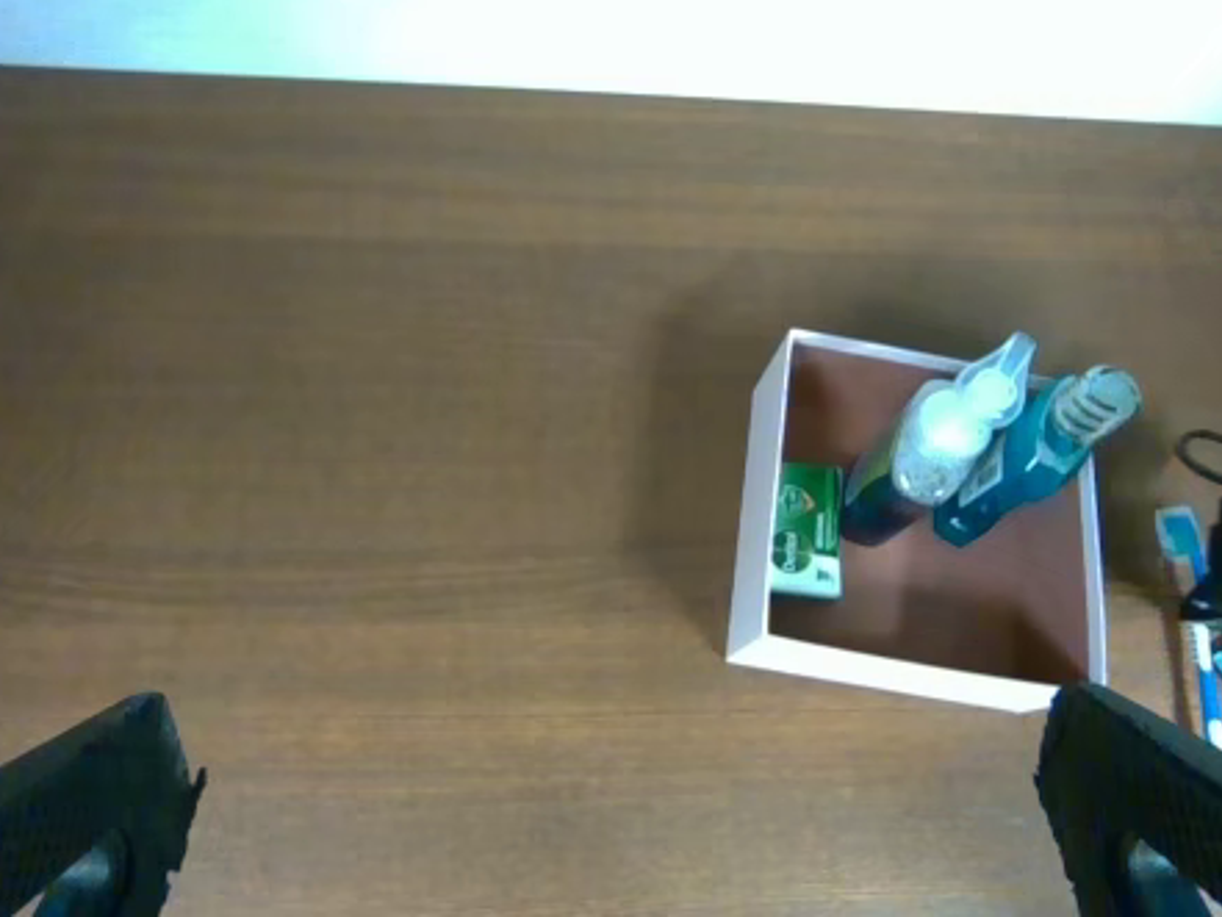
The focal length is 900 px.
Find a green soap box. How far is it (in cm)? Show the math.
Pixel: (810, 486)
Opposite edges: (804, 466), (804, 597)
Size in pixels = 597 − 466 = 131 px
True size ≈ 8.3 cm
Distance from the camera = focal length × true size / size in pixels = 900 × 8.3 / 131 = 57.0 cm
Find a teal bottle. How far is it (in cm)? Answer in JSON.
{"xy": [1082, 405], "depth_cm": 46.4}
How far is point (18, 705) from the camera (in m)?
0.505
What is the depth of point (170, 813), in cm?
9.4
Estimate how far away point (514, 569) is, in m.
0.567
